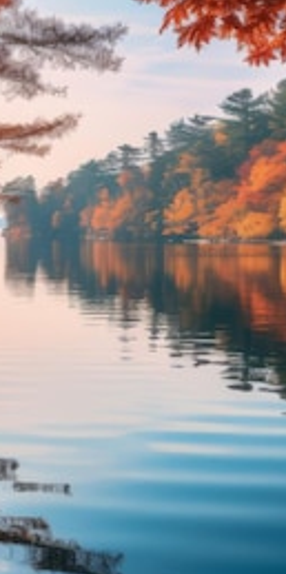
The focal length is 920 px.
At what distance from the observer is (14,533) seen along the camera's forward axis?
984cm

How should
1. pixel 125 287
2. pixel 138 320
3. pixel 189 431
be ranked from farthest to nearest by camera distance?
1. pixel 125 287
2. pixel 138 320
3. pixel 189 431

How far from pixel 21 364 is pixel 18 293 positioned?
961 inches

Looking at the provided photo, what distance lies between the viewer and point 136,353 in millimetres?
24387

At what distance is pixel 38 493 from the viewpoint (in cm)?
1156

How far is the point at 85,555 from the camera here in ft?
30.2

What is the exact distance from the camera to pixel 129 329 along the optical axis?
98.3ft

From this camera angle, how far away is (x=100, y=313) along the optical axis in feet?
117

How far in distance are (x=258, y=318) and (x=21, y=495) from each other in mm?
20517

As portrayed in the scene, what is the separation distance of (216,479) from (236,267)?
52.5 meters

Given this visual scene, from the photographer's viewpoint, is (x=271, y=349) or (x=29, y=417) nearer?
(x=29, y=417)

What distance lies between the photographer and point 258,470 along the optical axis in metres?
12.3

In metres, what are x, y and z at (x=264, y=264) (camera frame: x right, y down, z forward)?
(8.66, -1.60, 65.38)

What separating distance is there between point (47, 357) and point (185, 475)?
12255mm

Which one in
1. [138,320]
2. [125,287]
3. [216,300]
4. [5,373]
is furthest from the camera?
[125,287]

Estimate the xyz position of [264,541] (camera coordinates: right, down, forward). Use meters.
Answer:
(1.24, 2.60, 9.55)

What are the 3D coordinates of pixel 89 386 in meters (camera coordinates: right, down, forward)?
(-1.13, 2.11, 19.54)

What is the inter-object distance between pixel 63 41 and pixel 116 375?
447 inches

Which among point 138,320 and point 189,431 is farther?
point 138,320

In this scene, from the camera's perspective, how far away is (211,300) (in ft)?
127

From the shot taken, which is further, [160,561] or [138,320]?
[138,320]

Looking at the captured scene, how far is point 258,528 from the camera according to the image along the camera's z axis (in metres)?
9.90

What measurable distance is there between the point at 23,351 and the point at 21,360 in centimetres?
193
